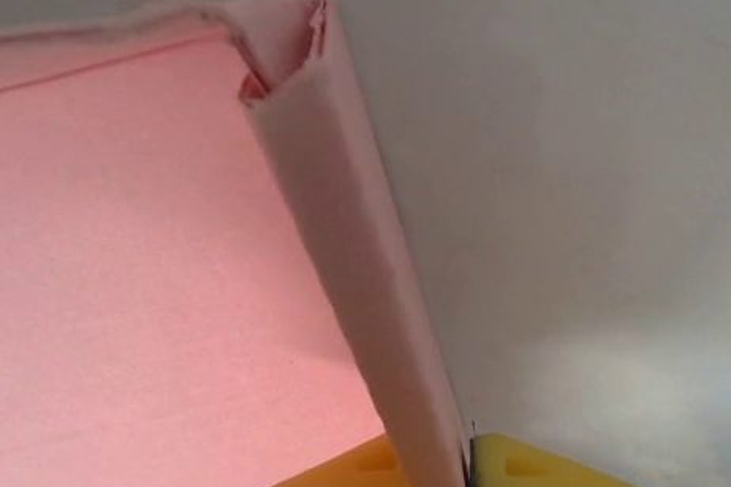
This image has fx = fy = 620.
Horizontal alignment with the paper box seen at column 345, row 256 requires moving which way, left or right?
Left.
